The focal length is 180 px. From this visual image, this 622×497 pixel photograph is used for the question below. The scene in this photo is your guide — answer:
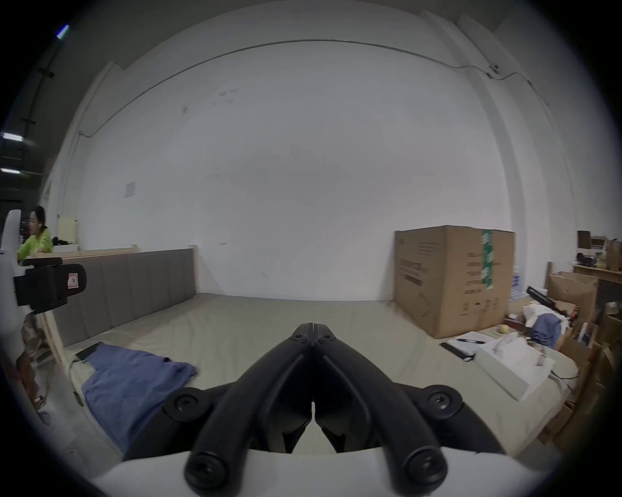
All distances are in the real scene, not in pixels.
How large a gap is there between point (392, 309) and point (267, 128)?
1.581 meters

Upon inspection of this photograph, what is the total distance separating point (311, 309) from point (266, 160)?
1.081 m

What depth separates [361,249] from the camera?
4.045 feet

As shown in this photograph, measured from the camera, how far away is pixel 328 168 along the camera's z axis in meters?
1.221

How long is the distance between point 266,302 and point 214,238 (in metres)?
0.630

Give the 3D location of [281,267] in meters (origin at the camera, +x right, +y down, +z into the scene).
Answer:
(-0.203, 0.129, 1.269)

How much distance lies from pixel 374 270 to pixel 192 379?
1189 millimetres

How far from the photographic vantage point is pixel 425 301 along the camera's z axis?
2.482 feet

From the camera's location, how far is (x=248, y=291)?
4.224 feet

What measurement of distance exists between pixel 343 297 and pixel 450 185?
4.030 ft

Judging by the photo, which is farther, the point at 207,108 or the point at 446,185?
the point at 207,108

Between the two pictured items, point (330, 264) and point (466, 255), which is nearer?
point (466, 255)

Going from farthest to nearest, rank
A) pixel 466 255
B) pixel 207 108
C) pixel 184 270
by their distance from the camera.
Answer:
pixel 207 108 > pixel 184 270 > pixel 466 255

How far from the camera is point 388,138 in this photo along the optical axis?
117.4 centimetres

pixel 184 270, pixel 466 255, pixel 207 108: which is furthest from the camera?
pixel 207 108

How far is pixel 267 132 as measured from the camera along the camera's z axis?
1.233 metres

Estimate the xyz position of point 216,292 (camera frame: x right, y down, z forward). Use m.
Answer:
(-0.738, 0.344, 1.304)

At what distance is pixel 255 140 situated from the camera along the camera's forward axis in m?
1.241

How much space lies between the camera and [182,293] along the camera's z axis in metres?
1.079

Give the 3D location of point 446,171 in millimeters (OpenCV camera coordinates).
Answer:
(1102, -623, 1141)

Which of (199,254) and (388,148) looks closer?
(388,148)

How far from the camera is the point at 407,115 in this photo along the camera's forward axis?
3.752 feet

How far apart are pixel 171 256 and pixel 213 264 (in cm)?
35.4
